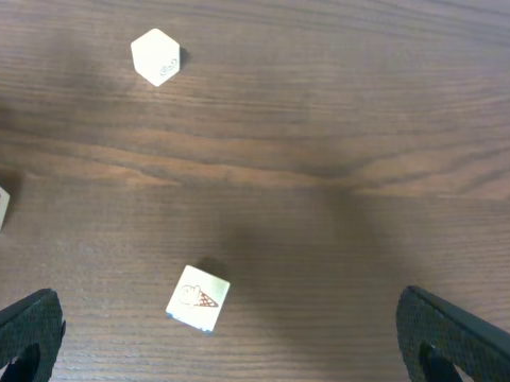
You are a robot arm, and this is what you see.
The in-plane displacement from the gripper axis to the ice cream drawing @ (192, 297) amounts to 1.9 cm left and 7.4 cm down.
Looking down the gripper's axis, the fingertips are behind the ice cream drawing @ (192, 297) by 9.0 cm.
